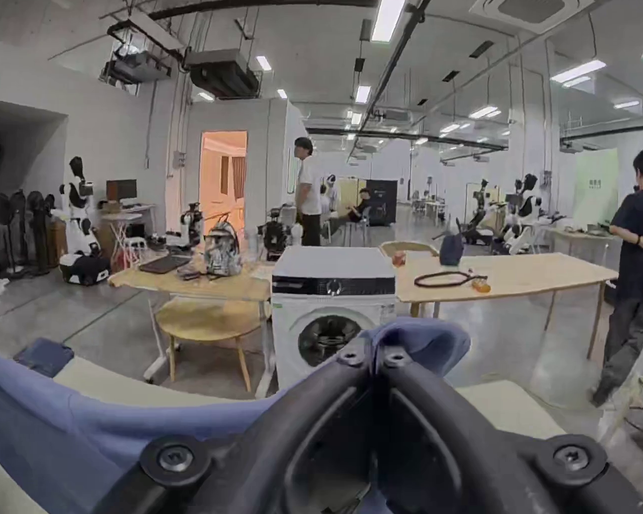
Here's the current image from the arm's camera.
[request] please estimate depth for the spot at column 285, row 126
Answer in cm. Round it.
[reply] Approximately 592 cm.
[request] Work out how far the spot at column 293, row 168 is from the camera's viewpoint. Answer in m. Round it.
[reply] I'd estimate 7.04 m.
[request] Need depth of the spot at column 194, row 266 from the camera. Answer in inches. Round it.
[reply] Somewhere near 67 in.
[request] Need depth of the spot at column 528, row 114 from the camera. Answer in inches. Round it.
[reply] Looks like 184 in.
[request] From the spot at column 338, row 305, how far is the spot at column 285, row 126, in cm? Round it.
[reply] Straight line: 560 cm.
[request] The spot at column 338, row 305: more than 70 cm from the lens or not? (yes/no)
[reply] yes
